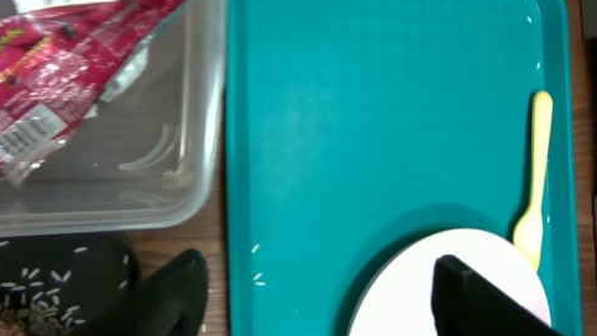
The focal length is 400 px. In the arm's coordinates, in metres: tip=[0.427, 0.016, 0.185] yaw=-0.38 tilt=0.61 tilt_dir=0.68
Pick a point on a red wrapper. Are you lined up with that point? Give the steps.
Red wrapper: at (16, 79)
Spot straight below the gripper: (231, 196)
Gap right in the picture ≈ -0.113 m
Gap up in the picture ≈ 0.065 m
Picture right, in the arm's axes = (cos(yaw), sin(yaw)) = (cos(-0.38), sin(-0.38)) = (0.929, -0.371)
Picture up, in the arm's axes = (-sin(yaw), cos(yaw)) = (0.371, 0.929)
Move = gap right · picture right + gap up · picture up = -0.113 · (0.929, -0.371) + 0.065 · (0.371, 0.929) = (-0.081, 0.102) m
Goal = tip + move = (0.427, 0.016) + (-0.081, 0.102) = (0.346, 0.118) m
Length of the move = √((-0.081)² + 0.102²) = 0.130 m
Lined up (within 0.02 m)? 0.130 ≥ 0.02, so no
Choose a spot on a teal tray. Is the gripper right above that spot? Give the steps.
Teal tray: at (398, 35)
Spot straight below the gripper: (231, 196)
Gap right in the picture ≈ 0.128 m
Gap up in the picture ≈ 0.123 m
Picture right, in the arm's axes = (cos(yaw), sin(yaw)) = (cos(-0.38), sin(-0.38)) = (0.929, -0.371)
Picture up, in the arm's axes = (-sin(yaw), cos(yaw)) = (0.371, 0.929)
Move = gap right · picture right + gap up · picture up = 0.128 · (0.929, -0.371) + 0.123 · (0.371, 0.929) = (0.165, 0.067) m
Goal = tip + move = (0.427, 0.016) + (0.165, 0.067) = (0.592, 0.083) m
Length of the move = √(0.165² + 0.067²) = 0.178 m
Lined up (within 0.02 m)? 0.178 ≥ 0.02, so no
